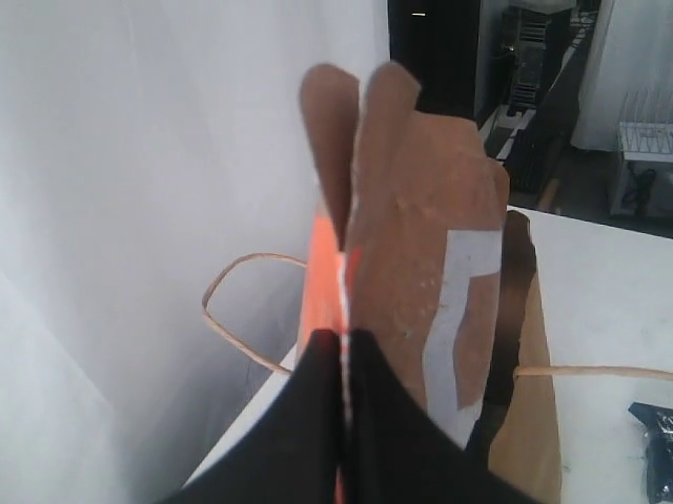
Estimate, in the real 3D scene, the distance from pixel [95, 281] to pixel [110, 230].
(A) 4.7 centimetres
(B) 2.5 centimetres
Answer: A
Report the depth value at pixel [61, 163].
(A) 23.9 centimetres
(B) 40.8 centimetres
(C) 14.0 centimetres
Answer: B
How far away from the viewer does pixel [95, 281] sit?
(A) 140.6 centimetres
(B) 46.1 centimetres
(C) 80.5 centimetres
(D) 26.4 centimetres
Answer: B
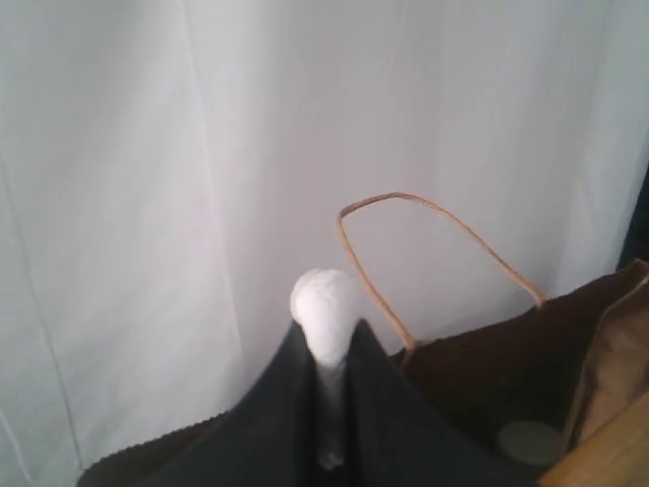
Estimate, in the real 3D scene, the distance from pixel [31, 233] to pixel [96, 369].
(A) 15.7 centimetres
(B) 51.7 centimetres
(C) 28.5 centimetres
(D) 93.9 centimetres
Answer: A
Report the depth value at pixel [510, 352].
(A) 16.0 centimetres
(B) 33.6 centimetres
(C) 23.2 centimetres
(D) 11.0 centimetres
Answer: C
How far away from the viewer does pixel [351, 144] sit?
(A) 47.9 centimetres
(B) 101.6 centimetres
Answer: A
